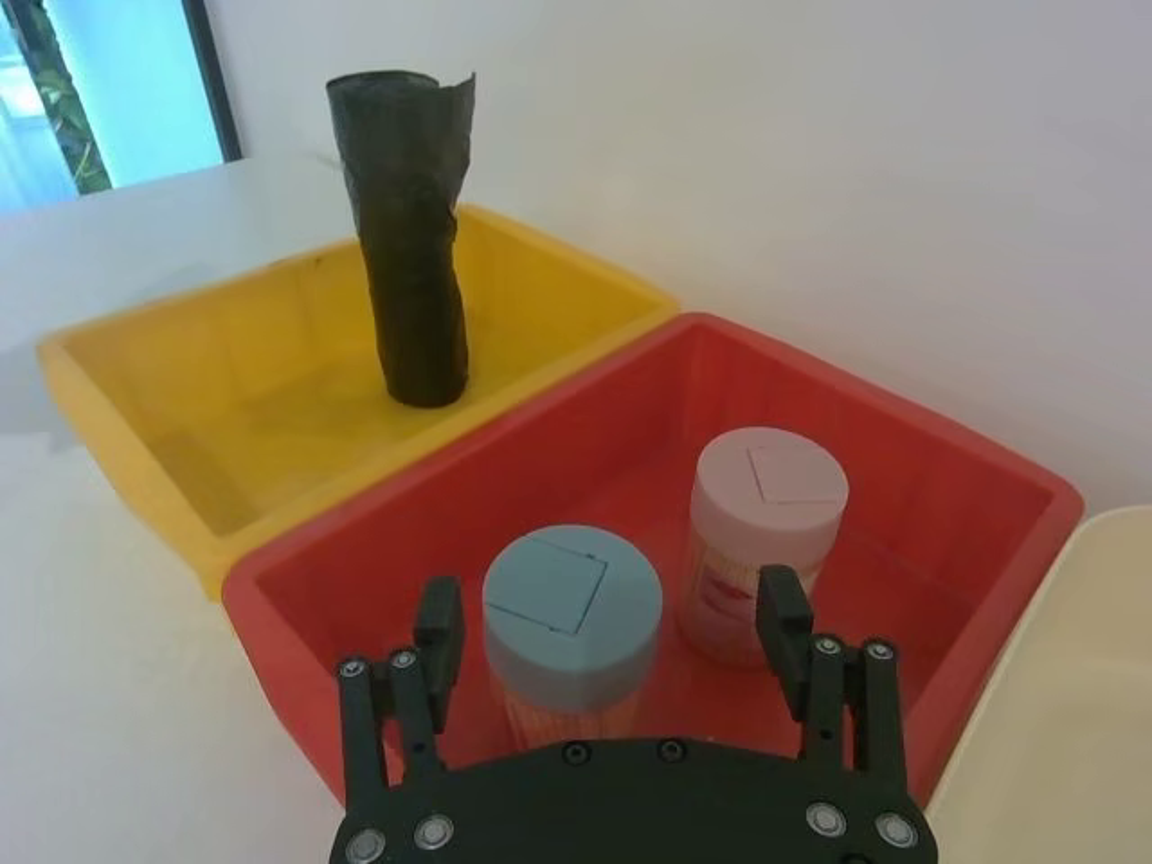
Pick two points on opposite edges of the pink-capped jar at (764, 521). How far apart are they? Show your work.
True size ≈ 8.6 cm
Edges: (741, 665), (780, 431)
Apparent size = √((780 - 741)² + (665 - 431)²) = 237 px
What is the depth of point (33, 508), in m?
0.328
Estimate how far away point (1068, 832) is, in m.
0.218
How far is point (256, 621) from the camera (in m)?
0.198
